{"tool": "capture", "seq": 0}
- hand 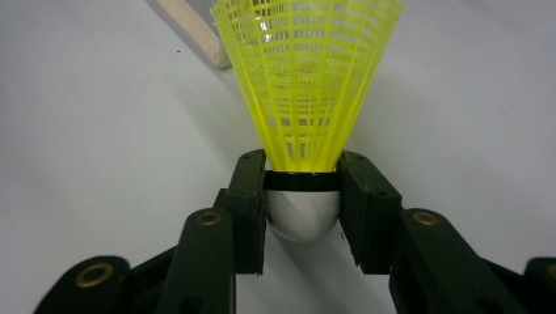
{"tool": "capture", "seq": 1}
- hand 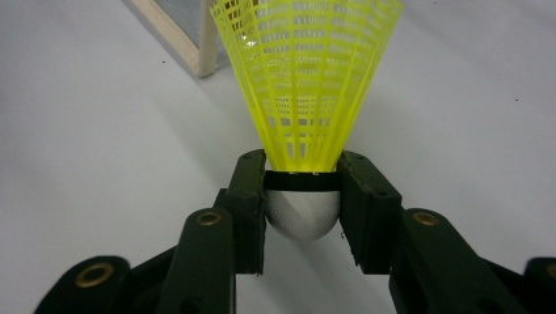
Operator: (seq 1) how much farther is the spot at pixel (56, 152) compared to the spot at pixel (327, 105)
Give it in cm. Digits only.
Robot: 6.3
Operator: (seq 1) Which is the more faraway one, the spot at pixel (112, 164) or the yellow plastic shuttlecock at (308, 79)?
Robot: spot at pixel (112, 164)
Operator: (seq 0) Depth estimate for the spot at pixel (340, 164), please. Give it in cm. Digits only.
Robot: 9.5
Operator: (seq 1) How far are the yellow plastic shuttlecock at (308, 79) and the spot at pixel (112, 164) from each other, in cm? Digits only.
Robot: 11.5
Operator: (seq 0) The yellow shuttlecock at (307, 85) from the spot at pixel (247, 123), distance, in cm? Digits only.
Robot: 5.4
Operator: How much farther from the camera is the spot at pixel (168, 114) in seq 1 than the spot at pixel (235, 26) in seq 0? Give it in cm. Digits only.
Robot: 6.9
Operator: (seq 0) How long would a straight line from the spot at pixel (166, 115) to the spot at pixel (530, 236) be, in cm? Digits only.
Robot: 16.2
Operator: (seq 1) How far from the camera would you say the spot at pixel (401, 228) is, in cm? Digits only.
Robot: 6.8
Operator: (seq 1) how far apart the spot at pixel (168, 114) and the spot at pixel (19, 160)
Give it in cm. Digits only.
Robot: 7.7
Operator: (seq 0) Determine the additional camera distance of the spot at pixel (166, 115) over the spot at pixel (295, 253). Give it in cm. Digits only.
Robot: 2.3
